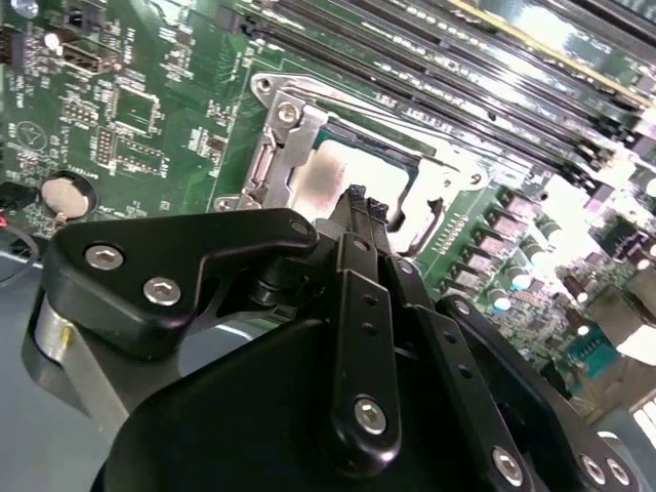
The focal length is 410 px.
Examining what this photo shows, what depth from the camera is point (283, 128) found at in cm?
16.0

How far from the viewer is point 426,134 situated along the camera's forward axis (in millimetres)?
160

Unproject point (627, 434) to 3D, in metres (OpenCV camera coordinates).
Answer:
(0.141, 0.089, 0.188)

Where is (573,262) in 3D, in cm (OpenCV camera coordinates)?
(11.7, 0.9, 19.1)

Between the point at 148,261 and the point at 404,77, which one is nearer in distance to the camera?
the point at 148,261

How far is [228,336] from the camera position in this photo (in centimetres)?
20.8

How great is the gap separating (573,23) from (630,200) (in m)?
0.08

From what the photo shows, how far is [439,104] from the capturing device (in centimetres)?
15.4

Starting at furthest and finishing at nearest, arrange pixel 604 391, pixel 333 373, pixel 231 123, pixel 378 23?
1. pixel 604 391
2. pixel 231 123
3. pixel 378 23
4. pixel 333 373

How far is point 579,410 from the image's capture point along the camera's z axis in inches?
8.14

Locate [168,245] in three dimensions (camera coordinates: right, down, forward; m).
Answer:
(-0.032, 0.000, 0.082)

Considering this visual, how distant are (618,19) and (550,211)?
75 mm

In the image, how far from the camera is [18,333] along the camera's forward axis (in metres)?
0.17

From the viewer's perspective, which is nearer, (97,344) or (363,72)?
(97,344)

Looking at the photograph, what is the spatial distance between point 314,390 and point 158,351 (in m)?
0.03

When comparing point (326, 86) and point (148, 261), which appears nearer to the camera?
point (148, 261)

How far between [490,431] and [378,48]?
0.415ft

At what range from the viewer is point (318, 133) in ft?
0.52

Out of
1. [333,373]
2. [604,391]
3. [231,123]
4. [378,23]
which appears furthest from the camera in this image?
[604,391]

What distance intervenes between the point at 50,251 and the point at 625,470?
0.12 meters

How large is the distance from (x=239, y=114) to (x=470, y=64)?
0.09m

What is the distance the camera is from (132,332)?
0.07 metres

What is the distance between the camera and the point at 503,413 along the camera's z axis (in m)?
0.10
